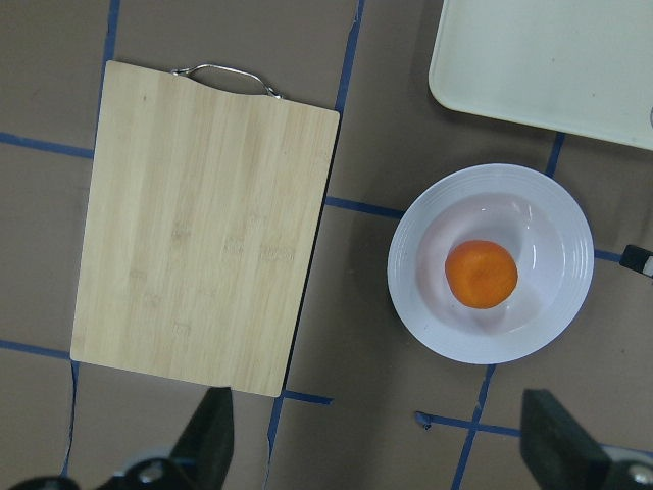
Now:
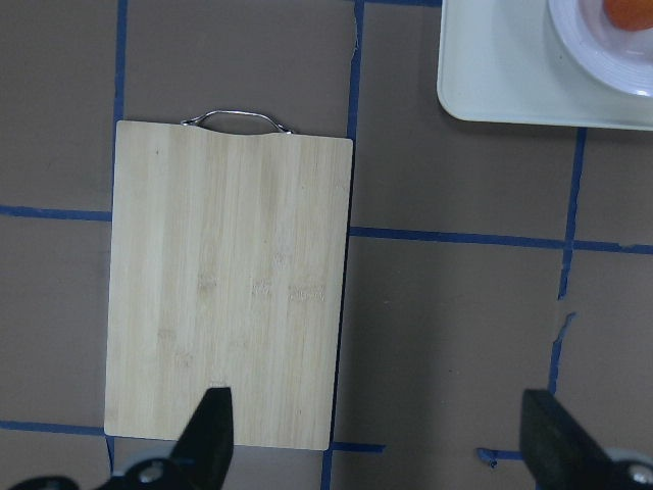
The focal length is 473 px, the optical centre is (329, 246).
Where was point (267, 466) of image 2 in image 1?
hidden
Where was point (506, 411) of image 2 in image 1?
[445, 382]
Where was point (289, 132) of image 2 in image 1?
[278, 96]
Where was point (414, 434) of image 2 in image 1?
[359, 392]
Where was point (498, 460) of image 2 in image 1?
[432, 424]
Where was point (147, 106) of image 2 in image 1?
[139, 48]
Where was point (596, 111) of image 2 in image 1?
[575, 118]
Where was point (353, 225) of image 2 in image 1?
[329, 195]
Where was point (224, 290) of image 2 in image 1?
[198, 241]
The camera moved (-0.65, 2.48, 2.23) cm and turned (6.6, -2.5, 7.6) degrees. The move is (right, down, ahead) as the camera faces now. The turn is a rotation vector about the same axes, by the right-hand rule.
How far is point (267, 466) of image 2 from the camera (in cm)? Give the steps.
In image 1: hidden, so can't triangulate
Depth by eye ~ 52.4 cm
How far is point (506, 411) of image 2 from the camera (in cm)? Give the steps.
In image 1: (445, 382)
Lens distortion: small
With the camera's turn undone = (445, 382) rotated by (-6.6, 2.5, -7.6) degrees = (494, 426)
Shift in y = 426 - 411 = 15 px
Pixels from centre = 426 - 246 = 180 px
Depth = (focal length * move down - pixels from centre * move ahead) / shift = (473 * 2.48 - 180 * 2.23) / 15 = (1173.04 - 401.4) / 15 = 771.64 / 15 = 51.4 cm
